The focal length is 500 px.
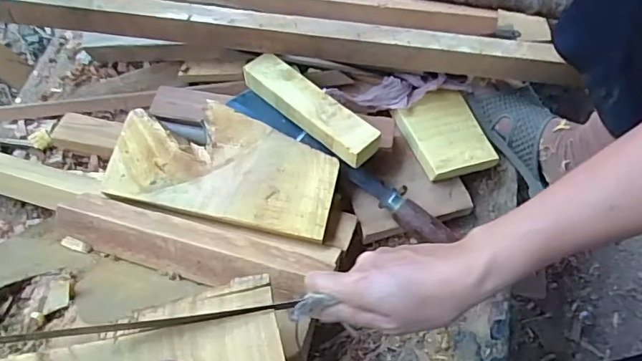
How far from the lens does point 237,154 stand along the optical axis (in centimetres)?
54.5

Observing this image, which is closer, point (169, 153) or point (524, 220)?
point (524, 220)

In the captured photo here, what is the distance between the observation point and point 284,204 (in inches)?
20.74

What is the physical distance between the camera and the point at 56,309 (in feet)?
1.350

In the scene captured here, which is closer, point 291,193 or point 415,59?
point 291,193

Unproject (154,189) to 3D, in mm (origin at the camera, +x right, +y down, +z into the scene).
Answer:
(-179, 10, 532)

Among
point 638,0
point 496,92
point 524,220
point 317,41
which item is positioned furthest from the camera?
point 496,92

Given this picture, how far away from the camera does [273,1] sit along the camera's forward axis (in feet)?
2.110

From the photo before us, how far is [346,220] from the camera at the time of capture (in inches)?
21.40

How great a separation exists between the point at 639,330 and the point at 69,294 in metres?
1.234

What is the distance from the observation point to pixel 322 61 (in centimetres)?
61.7

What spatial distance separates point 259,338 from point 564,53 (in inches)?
17.43

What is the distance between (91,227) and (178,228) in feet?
0.291

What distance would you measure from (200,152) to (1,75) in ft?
2.971

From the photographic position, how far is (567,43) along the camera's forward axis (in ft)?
1.766

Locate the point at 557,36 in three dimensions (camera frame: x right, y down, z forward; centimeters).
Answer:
(26.2, -16.0, 54.7)

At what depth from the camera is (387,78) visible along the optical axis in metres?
0.612

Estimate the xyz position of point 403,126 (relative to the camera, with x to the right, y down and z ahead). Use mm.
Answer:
(103, -67, 613)

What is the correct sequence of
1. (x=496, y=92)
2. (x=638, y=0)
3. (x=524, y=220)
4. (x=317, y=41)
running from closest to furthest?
1. (x=524, y=220)
2. (x=638, y=0)
3. (x=317, y=41)
4. (x=496, y=92)

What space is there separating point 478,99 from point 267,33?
280 millimetres

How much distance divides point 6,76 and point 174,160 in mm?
895

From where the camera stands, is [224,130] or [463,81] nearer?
[224,130]

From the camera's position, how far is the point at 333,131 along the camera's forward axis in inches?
20.86
